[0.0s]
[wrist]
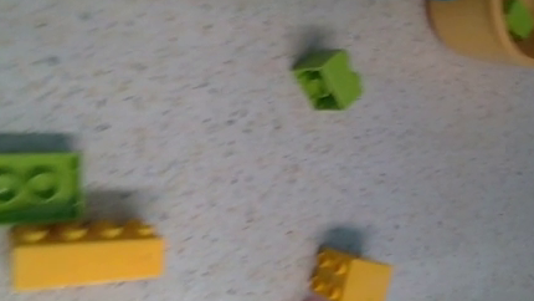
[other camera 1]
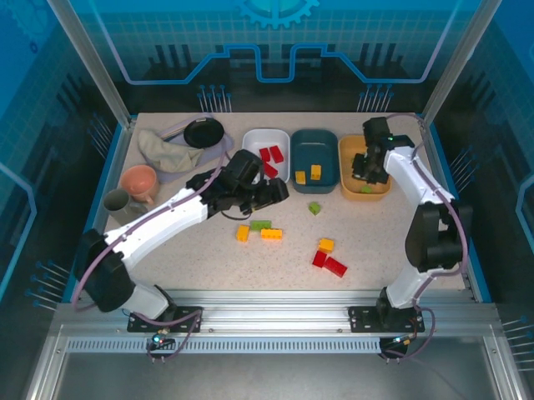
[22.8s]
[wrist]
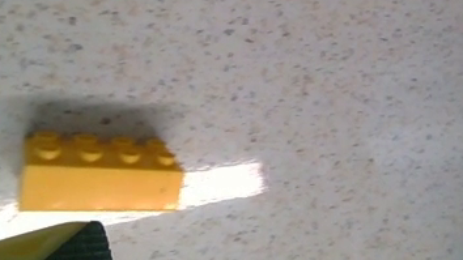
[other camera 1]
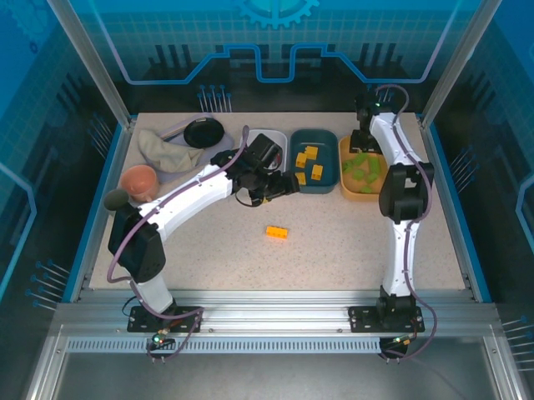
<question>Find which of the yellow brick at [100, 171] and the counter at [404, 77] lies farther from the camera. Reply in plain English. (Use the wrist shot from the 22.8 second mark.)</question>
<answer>The counter.</answer>
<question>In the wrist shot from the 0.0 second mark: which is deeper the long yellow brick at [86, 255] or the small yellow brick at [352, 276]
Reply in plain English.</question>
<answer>The small yellow brick, it's more distant.</answer>
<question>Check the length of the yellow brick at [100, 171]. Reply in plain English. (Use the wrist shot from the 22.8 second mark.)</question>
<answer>2.5 in, roughly.</answer>
